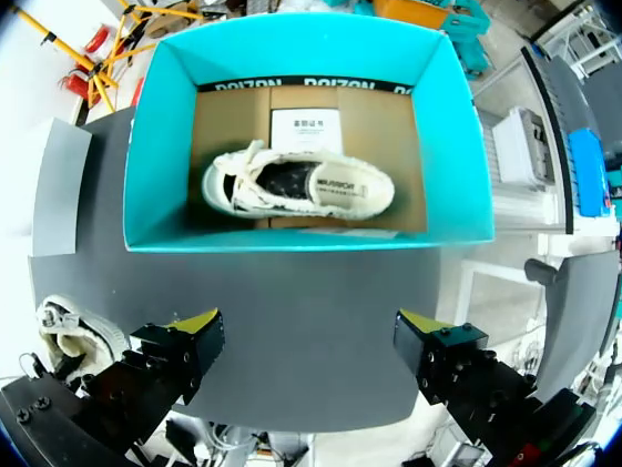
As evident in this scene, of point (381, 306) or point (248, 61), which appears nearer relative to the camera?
point (248, 61)

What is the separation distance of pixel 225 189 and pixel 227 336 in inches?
9.48

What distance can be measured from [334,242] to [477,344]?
0.509 ft

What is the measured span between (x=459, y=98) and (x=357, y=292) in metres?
0.32

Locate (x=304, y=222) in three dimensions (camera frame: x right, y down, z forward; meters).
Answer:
(-0.010, -0.017, 0.348)

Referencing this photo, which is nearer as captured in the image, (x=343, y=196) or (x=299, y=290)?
(x=343, y=196)

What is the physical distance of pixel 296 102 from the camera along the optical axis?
0.34 meters

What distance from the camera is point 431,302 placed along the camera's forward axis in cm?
35.4

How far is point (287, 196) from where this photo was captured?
292 millimetres

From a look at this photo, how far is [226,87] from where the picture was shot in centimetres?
32.8

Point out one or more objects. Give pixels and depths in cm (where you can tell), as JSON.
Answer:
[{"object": "held shoe", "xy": [71, 331]}, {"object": "teal shoebox", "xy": [154, 136], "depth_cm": 23.4}]

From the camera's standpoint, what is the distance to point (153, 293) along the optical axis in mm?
347

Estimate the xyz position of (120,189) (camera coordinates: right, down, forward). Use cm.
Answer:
(-37.7, -8.7, 34.4)

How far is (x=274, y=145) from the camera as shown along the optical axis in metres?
0.35

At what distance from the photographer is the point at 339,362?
35.3 centimetres

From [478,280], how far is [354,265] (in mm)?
773

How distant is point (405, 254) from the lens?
0.35 m

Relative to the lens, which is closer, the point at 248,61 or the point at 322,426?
the point at 248,61
